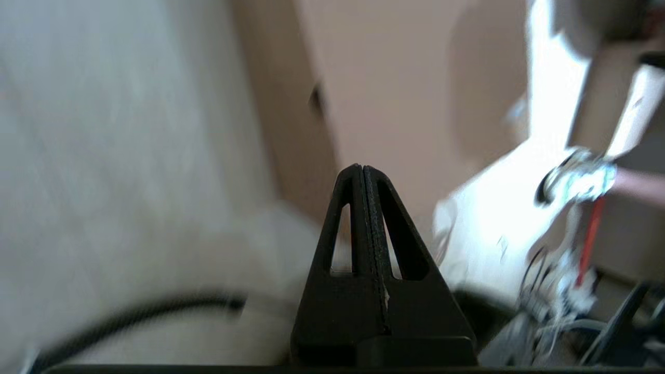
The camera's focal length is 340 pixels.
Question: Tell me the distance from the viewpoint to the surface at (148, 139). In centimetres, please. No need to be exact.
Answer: The range from the camera to the surface at (148, 139) is 34 centimetres.

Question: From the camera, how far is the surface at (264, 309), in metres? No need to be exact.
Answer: The surface at (264, 309) lies at roughly 0.48 metres from the camera.

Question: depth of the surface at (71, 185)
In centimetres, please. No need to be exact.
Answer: The distance from the camera to the surface at (71, 185) is 31 centimetres.

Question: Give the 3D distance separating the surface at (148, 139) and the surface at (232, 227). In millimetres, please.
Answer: Measured in 3D, the distance from the surface at (148, 139) to the surface at (232, 227) is 140 millimetres.

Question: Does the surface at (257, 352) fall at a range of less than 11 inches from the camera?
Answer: No.

